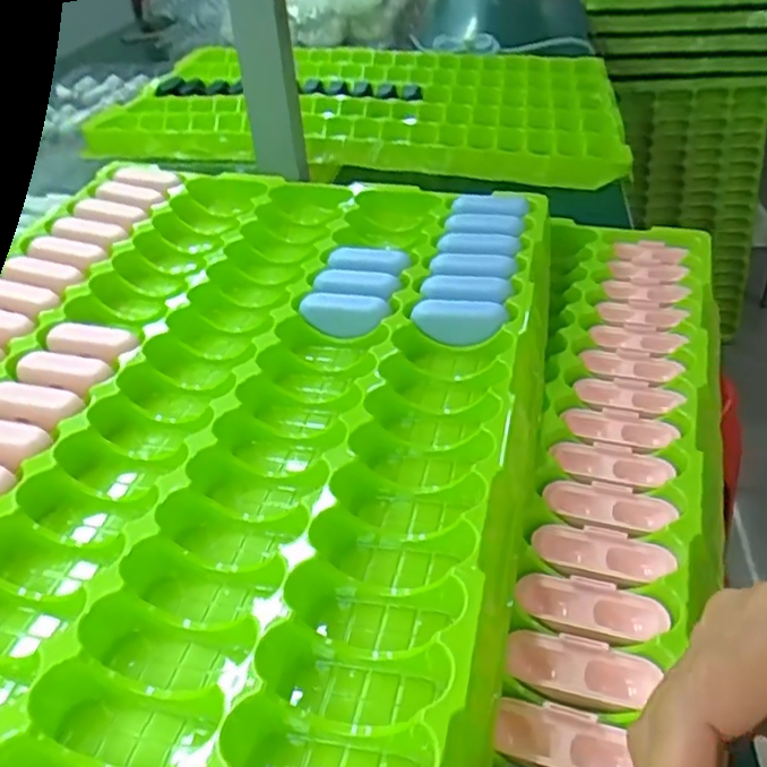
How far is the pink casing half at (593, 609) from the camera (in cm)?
32.0
